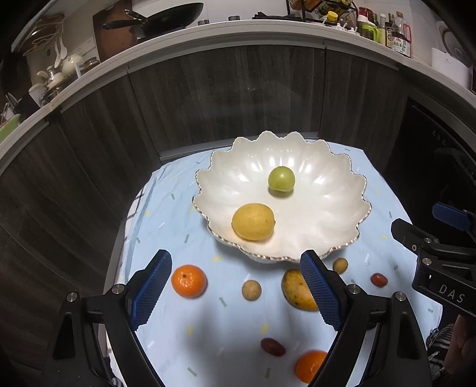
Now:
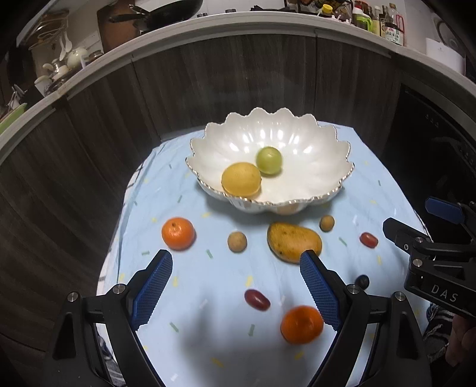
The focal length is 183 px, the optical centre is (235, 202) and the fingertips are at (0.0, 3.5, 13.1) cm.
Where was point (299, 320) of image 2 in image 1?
[311, 362]
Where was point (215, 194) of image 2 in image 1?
[228, 244]
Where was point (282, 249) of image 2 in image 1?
[298, 300]
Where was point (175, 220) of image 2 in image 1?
[186, 269]
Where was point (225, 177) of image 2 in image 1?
[236, 222]
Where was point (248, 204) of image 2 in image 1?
[266, 260]
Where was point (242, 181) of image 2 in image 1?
[255, 227]
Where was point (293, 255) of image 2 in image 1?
[309, 306]
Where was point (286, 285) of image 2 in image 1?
[300, 331]
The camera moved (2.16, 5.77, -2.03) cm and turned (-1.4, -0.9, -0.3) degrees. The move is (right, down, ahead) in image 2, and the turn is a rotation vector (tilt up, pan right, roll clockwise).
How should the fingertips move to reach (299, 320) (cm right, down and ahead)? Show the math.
Same point in image 1: (311, 362)
Lens distortion: too large to triangulate
Depth ≈ 14.5 cm
Right of the camera ≈ 6.3 cm
Down from the camera ≈ 11.7 cm
From the fingertips = (right, down, depth) - fingertips = (6.3, 11.7, 14.5) - (0.0, 3.5, 13.1) = (6.3, 8.2, 1.4) cm
Between the fingers? no
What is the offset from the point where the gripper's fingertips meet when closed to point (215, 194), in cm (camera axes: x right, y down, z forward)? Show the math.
Same point in image 1: (228, 244)
Lens distortion: small
Without the rotation = (228, 244) rotated by (1.4, 0.9, 0.3) degrees = (231, 239)
Shift in y = 239 - 194 = 45 px
Pixels from centre = 239 - 202 = 37 px
Depth = (focal length * move down - pixels from centre * move ahead) / shift = (183 * 5.77 - 37 * (-2.03)) / 45 = (1055.91 - (-75.11)) / 45 = 1131.02 / 45 = 25.1 cm
Right of the camera = (x - centre x) * depth / focal length = (215 - 235) * 25.1 / 183 = -2.7 cm
Down from the camera = (y - centre y) * depth / focal length = (194 - 202) * 25.1 / 183 = -1.1 cm
From the fingertips = (right, down, depth) - fingertips = (-2.7, -1.1, 25.1) - (0.0, 3.5, 13.1) = (-2.7, -4.6, 12.0) cm
Between the fingers? no
